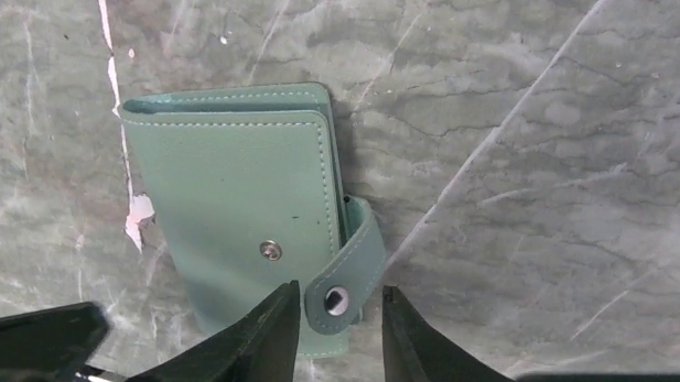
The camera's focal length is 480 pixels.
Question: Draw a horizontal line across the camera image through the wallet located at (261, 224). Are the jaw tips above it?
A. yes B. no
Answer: B. no

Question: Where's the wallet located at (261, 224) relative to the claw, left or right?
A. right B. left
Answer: B. left

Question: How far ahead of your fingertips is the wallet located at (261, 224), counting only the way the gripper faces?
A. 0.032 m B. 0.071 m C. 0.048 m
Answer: A. 0.032 m

